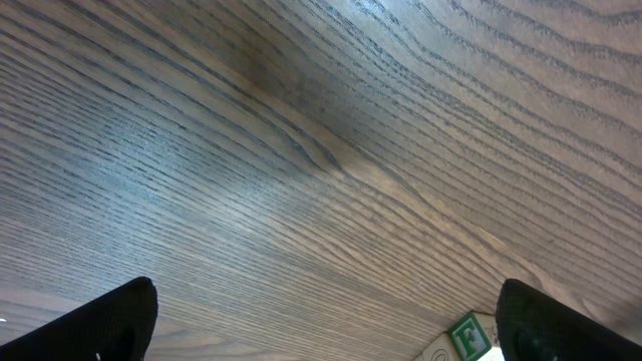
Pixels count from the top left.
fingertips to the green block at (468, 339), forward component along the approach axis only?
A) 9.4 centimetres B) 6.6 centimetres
A)

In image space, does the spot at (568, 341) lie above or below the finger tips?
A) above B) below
B)

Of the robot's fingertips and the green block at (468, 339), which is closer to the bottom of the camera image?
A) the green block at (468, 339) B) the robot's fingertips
A)

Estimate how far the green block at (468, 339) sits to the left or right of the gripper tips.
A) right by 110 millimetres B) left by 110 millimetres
A)

